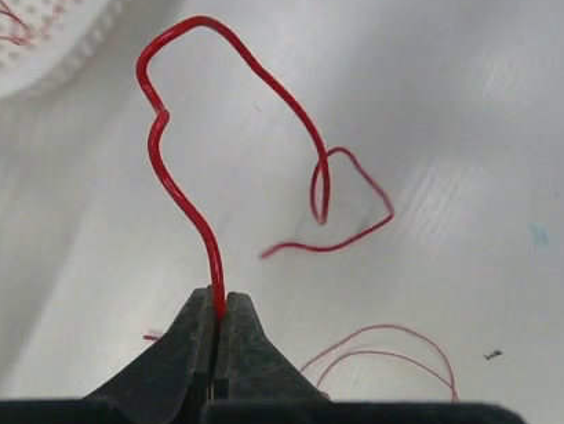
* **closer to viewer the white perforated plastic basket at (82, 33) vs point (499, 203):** the white perforated plastic basket at (82, 33)
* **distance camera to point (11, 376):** 34 centimetres
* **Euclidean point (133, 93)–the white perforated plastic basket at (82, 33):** 9 centimetres
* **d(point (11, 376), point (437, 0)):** 38 centimetres
